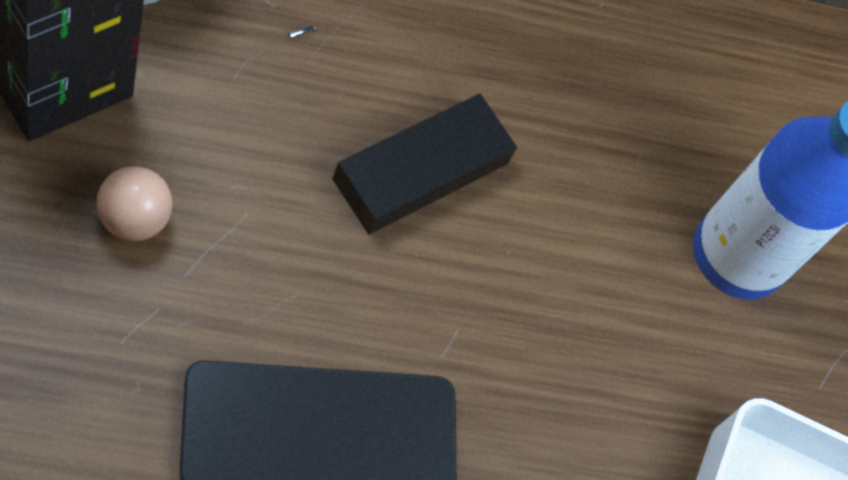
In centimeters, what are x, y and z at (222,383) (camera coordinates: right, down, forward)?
(-11.3, 8.1, 94.0)

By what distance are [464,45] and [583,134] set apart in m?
0.10

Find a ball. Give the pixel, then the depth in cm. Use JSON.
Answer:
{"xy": [134, 203], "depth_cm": 93.8}

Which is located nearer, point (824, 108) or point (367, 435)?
point (367, 435)

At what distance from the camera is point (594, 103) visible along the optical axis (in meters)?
1.08

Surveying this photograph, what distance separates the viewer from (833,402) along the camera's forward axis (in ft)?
3.37

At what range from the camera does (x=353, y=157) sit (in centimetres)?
99.8

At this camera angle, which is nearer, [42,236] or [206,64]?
[42,236]

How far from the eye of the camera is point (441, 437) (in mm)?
954

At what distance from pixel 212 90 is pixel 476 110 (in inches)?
6.40

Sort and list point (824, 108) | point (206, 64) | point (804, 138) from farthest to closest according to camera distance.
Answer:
1. point (824, 108)
2. point (206, 64)
3. point (804, 138)

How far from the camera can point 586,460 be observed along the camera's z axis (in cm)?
97.6

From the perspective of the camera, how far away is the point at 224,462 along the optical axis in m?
0.92

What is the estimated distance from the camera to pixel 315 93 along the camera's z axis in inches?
40.84

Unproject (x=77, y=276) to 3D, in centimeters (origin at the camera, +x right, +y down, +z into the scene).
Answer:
(-19.8, 2.1, 95.6)

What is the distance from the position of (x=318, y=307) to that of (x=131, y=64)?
17.8cm

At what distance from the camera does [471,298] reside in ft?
3.29

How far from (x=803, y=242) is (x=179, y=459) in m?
0.38
